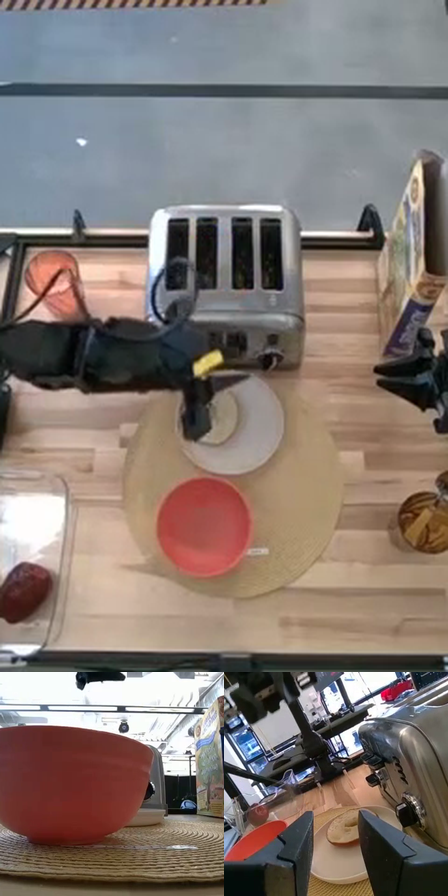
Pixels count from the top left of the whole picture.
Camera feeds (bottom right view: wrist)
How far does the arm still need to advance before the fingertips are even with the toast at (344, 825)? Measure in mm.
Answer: About 258 millimeters
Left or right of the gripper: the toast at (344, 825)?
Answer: Right
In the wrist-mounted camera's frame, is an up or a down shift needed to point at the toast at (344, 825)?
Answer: Down
